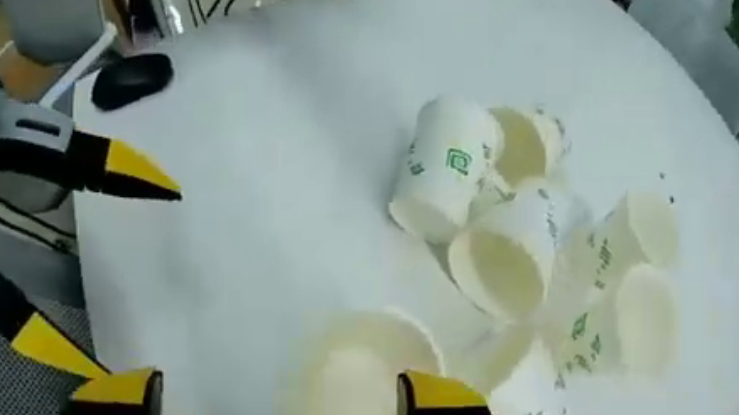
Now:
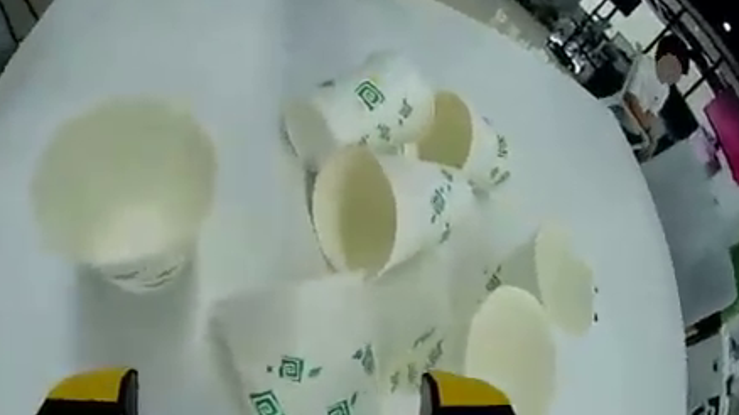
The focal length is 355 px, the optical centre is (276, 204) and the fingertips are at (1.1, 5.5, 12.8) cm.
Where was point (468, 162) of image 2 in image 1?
[547, 165]
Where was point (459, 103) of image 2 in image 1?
[517, 115]
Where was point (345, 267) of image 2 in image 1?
[499, 311]
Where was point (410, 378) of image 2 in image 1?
[581, 364]
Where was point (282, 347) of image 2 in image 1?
[515, 412]
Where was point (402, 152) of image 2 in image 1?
[502, 196]
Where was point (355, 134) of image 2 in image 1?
[463, 203]
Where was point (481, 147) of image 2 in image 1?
[552, 146]
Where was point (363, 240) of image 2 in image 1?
[510, 288]
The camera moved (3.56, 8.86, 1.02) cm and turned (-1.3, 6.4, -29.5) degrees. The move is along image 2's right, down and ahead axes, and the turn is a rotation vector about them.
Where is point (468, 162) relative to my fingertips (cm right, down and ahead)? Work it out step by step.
Match in image 1: (547, 165)
Lens distortion: too large to triangulate
Estimated depth ≈ 20.9 cm
Right of the camera ≈ 12.6 cm
Down from the camera ≈ -2.8 cm
From the fingertips = (right, down, depth) - fingertips = (12.6, -2.8, 20.9) - (1.1, 5.5, 12.8) = (11.5, -8.3, 8.1) cm
Would closing now pinch that exact spot? no
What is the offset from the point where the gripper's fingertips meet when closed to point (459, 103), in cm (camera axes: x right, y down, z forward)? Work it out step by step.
Match in image 1: (517, 115)
Lens distortion: too large to triangulate
Estimated depth ≈ 21.5 cm
Right of the camera ≈ 12.7 cm
Down from the camera ≈ -7.0 cm
From the fingertips = (right, down, depth) - fingertips = (12.7, -7.0, 21.5) - (1.1, 5.5, 12.8) = (11.6, -12.5, 8.7) cm
Would closing now pinch that exact spot? no
